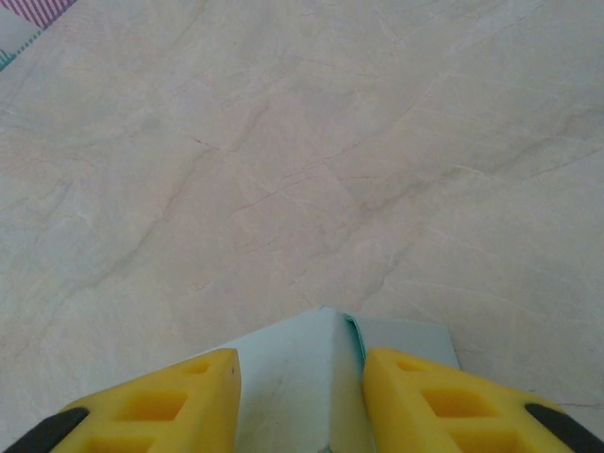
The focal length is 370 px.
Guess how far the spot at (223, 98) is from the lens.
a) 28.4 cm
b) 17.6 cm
a
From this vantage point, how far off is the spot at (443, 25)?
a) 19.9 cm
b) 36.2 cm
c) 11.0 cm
a
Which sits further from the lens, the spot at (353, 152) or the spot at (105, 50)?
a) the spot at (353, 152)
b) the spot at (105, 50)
b
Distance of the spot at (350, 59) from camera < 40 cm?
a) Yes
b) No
a
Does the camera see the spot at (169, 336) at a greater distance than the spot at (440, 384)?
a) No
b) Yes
b
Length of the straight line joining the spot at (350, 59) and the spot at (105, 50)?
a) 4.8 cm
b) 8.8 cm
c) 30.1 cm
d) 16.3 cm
c
